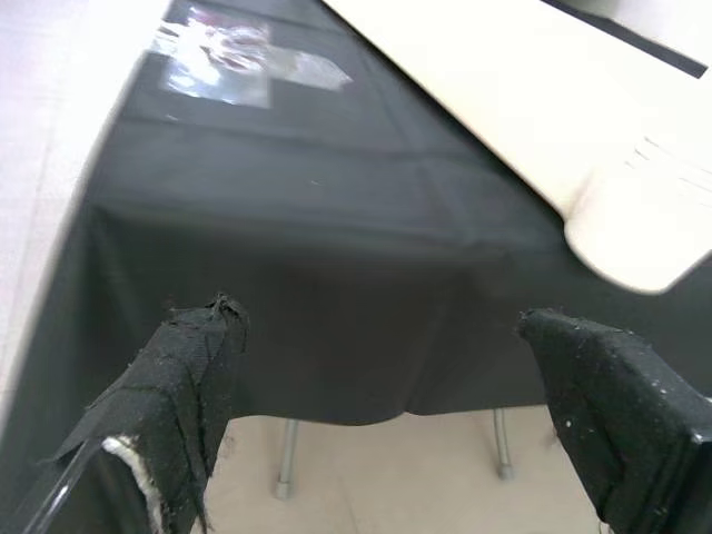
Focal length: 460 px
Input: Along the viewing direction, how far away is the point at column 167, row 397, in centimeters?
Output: Its depth is about 6.4cm.
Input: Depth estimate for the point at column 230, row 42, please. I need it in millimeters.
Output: That's 319mm.
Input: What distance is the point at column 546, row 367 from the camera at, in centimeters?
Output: It's roughly 9.4cm from the lens.
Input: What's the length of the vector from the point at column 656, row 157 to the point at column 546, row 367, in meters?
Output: Roughly 0.142m in a straight line.
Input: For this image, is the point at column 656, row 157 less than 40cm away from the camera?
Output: yes
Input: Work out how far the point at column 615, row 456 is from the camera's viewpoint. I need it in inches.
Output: Somewhere near 2.8in.
